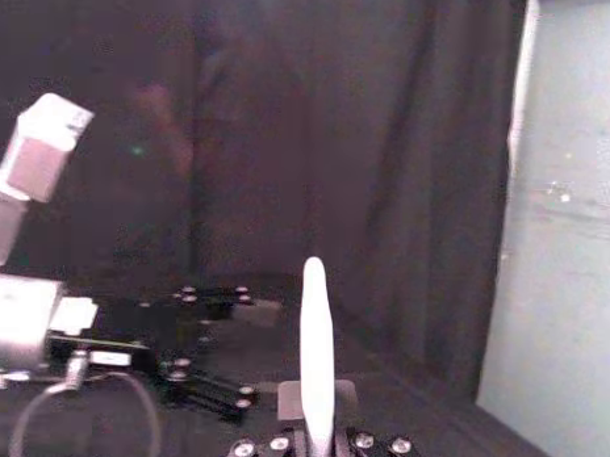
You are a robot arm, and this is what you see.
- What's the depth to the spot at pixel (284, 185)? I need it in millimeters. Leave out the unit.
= 816
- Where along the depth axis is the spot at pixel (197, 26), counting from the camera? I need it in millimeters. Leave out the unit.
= 706
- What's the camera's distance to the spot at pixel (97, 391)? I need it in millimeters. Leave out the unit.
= 469
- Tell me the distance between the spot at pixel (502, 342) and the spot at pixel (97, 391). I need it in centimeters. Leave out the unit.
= 64.3
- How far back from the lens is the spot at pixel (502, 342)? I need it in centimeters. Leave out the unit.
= 86.2
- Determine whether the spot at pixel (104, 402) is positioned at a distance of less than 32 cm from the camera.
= no
